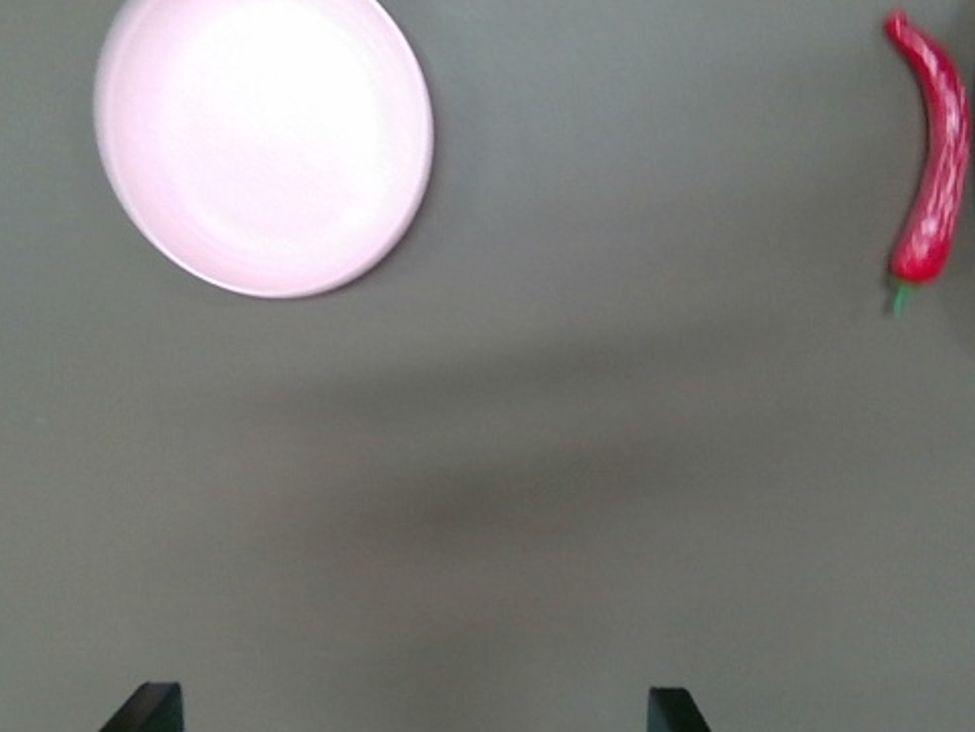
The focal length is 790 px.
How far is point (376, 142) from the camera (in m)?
0.479
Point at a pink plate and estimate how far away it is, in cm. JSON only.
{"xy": [262, 104], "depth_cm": 47.7}
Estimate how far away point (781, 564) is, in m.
0.562
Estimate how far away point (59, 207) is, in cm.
50.2
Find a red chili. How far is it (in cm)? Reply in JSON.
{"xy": [919, 256], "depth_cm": 48.4}
